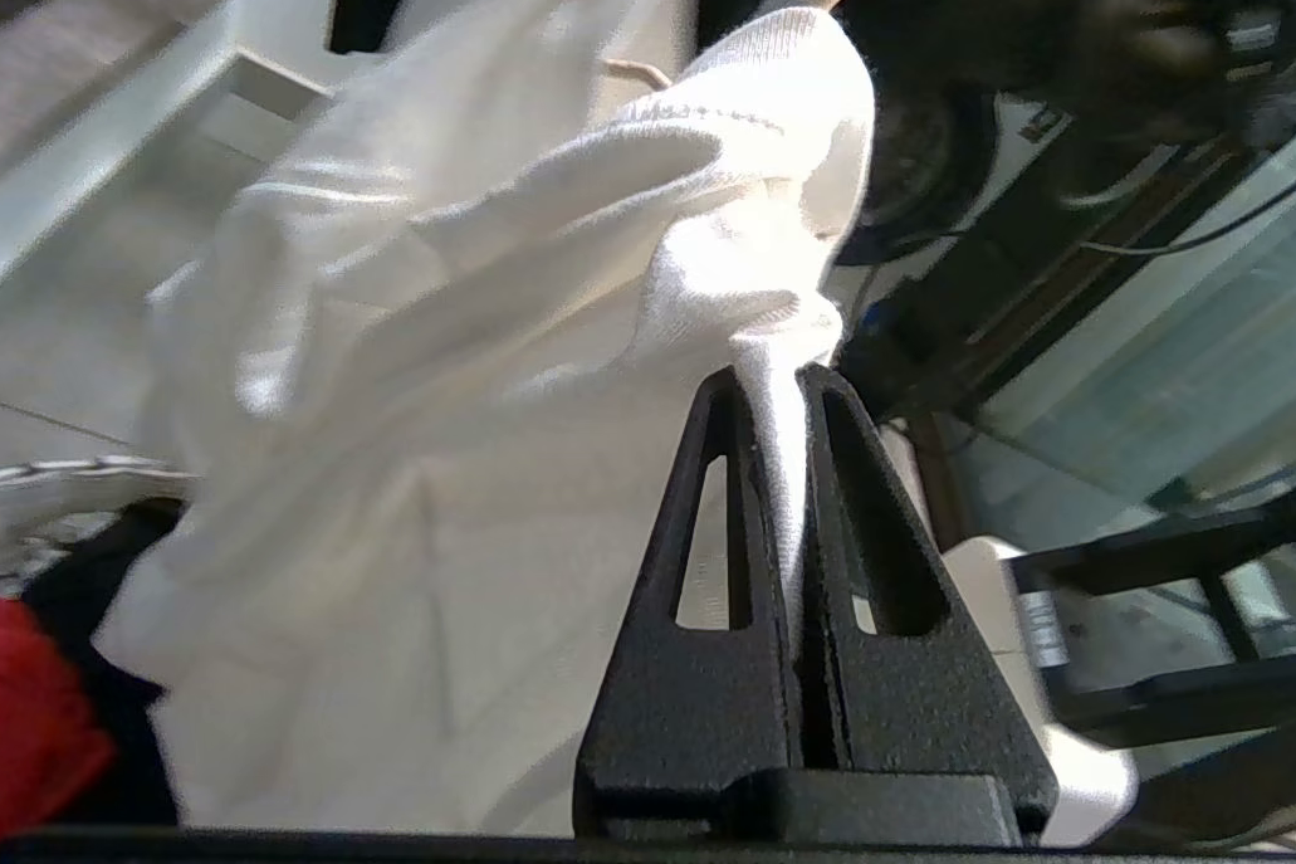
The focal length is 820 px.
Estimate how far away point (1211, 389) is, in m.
1.463
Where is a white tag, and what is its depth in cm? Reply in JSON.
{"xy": [1041, 626], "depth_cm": 40.2}
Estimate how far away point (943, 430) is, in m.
1.759
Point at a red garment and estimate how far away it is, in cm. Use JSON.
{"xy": [1, 746], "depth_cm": 43.9}
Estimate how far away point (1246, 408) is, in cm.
141.3
